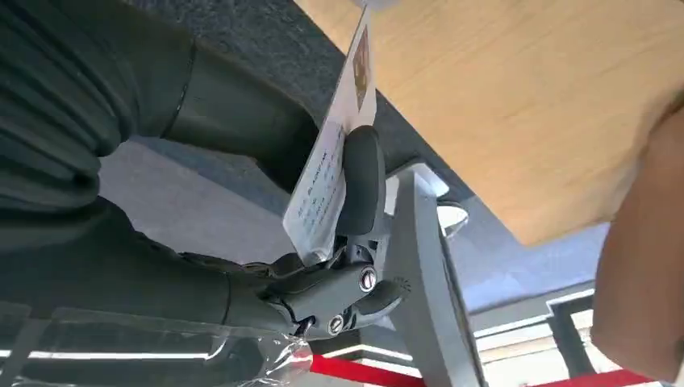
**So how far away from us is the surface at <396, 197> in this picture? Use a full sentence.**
From the viewpoint of this photo, the surface at <396, 197> is 139.7 cm away.

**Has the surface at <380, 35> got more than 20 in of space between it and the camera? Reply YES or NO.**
NO

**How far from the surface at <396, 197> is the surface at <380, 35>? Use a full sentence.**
The surface at <396, 197> lies at a distance from the surface at <380, 35> of about 116.8 cm.

